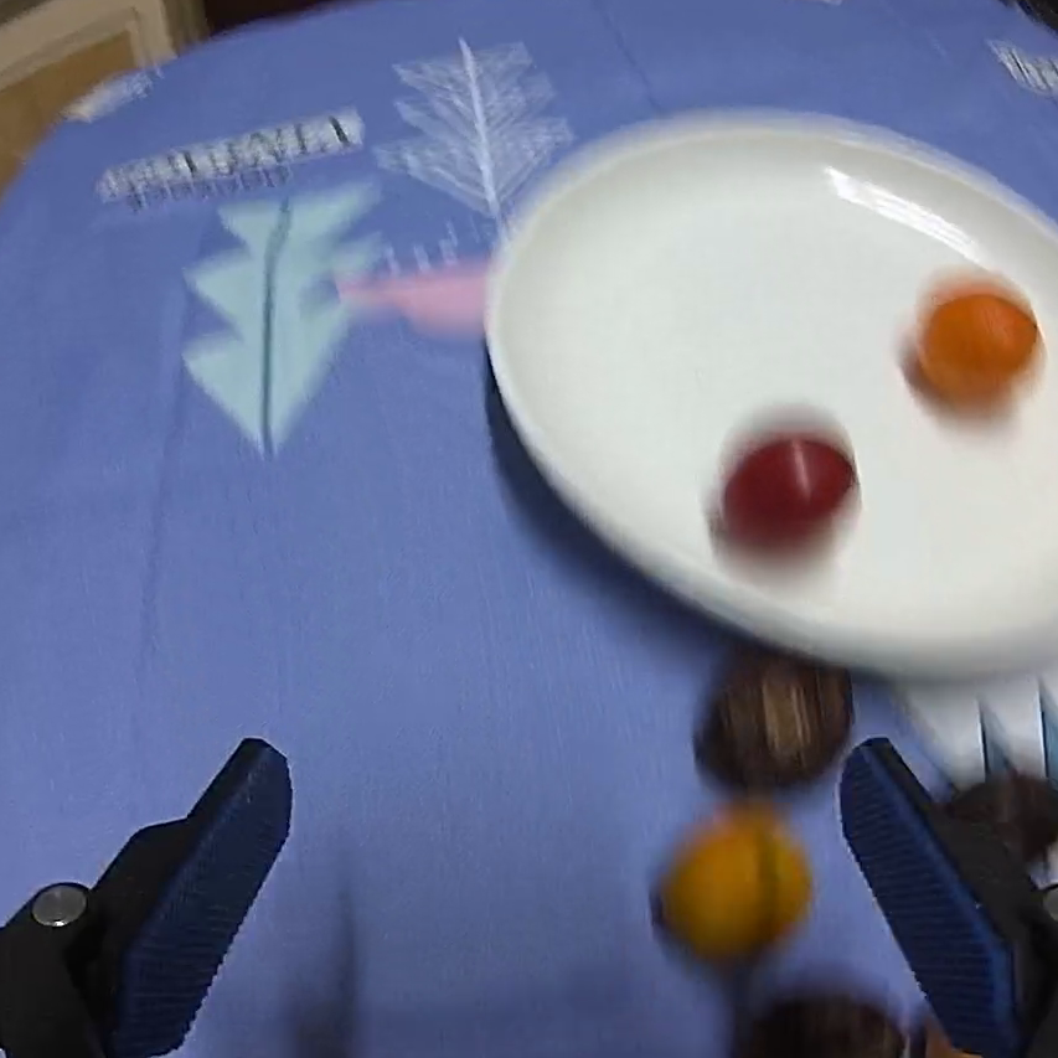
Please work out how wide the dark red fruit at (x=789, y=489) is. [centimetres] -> ~3 centimetres
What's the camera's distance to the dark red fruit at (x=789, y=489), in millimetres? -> ~196 millimetres
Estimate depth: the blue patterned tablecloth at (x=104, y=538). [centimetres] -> ~25 centimetres
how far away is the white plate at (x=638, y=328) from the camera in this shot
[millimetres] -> ~270 millimetres
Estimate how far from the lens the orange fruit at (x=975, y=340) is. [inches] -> ~9 inches
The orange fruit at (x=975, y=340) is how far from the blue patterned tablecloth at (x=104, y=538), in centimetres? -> ~31 centimetres
